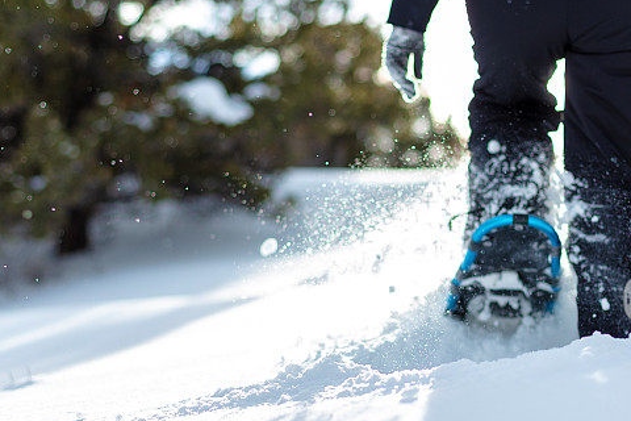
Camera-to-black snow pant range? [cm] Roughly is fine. 182 centimetres
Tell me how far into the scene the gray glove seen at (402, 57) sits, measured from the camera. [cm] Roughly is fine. 204 centimetres
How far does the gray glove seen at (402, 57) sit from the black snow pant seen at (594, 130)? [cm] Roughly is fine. 48 centimetres
